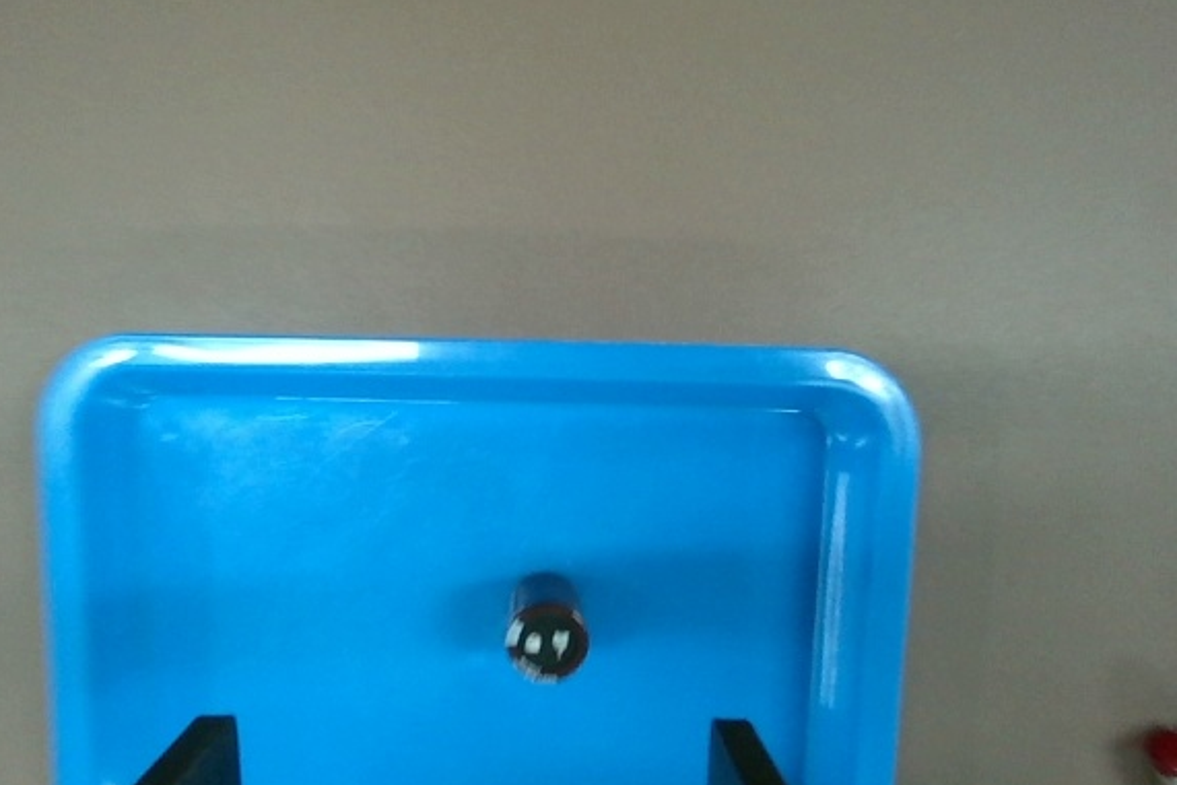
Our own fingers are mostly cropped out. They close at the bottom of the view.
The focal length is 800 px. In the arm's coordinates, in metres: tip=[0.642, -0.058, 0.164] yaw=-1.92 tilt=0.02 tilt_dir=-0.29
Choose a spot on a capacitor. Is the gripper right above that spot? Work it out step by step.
Capacitor: at (547, 631)
Going straight down, the gripper lands at: (500, 581)
Offset right in the picture ≈ 0.018 m
Offset up in the picture ≈ -0.008 m
Picture right, in the arm's axes = (cos(yaw), sin(yaw)) = (cos(-1.92), sin(-1.92)) = (-0.342, -0.940)
Picture up, in the arm's axes = (-sin(yaw), cos(yaw)) = (0.940, -0.342)
Move = offset right × picture right + offset up × picture up = 0.018 × (-0.342, -0.940) + (-0.008) × (0.940, -0.342) = (-0.014, -0.014) m
Target = tip + move = (0.642, -0.058) + (-0.014, -0.014) = (0.628, -0.072) m
Distance to move = √((-0.014)² + (-0.014)²) = 0.01980 m
Lined up (within 0.02 m)? 0.01980 < 0.02, so yes
